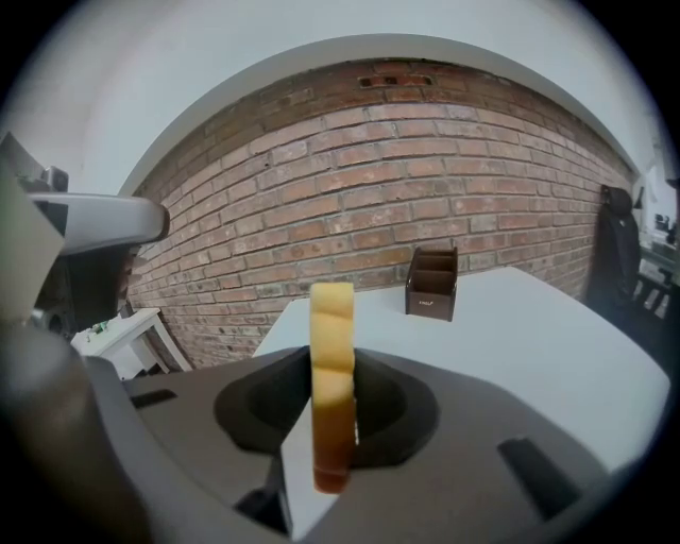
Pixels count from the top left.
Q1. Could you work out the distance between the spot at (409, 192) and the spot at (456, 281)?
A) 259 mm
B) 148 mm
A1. A

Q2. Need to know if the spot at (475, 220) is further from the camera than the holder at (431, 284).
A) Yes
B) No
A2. A

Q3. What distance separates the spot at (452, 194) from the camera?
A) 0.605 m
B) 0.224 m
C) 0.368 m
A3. C

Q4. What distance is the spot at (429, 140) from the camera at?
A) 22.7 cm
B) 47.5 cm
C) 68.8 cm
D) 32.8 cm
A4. D

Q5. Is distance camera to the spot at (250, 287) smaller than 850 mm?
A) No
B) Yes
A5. B

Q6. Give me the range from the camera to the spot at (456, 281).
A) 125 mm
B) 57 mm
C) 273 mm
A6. C

